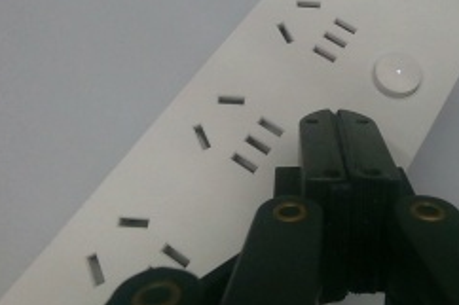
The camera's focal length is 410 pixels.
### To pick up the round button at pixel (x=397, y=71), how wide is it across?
14 millimetres

